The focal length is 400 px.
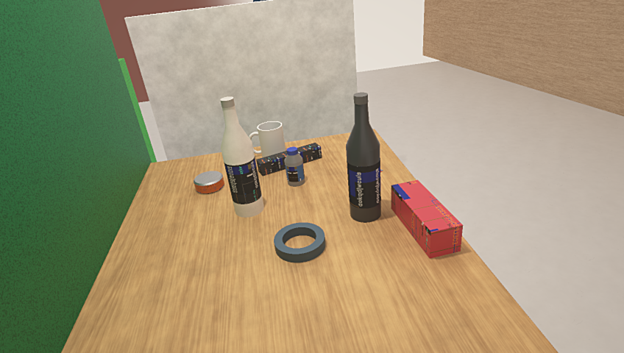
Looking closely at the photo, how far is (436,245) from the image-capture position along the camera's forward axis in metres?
0.801

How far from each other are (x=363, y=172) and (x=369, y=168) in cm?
1.8

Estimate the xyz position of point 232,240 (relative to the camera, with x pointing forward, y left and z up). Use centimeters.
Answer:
(93.6, 18.8, -15.0)

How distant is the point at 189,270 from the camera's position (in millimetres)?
856

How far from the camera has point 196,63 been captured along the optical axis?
1514 mm

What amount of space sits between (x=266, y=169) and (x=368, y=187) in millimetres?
404

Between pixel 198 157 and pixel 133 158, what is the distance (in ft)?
0.725

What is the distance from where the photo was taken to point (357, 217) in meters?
0.946

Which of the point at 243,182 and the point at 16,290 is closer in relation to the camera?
the point at 16,290

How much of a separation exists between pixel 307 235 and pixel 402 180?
0.340 m

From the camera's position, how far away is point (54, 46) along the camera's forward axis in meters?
0.842

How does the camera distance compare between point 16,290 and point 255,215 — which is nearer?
point 16,290

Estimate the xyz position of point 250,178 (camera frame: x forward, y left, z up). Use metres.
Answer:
(0.971, 0.150, -0.004)

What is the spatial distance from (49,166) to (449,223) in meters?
0.783

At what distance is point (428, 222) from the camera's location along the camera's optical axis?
31.84 inches

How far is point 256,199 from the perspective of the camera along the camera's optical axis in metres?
1.004

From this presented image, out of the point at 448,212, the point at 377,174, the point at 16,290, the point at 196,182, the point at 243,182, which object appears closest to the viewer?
the point at 16,290

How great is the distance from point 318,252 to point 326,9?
3.349 feet

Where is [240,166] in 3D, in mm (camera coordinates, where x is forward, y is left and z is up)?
(946, 170, 24)

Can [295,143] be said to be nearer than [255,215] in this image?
No

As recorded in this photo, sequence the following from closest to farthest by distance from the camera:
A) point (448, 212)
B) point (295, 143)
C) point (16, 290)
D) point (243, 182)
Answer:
point (16, 290), point (448, 212), point (243, 182), point (295, 143)

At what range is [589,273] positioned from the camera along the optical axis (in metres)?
1.938

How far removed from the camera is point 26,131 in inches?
27.46
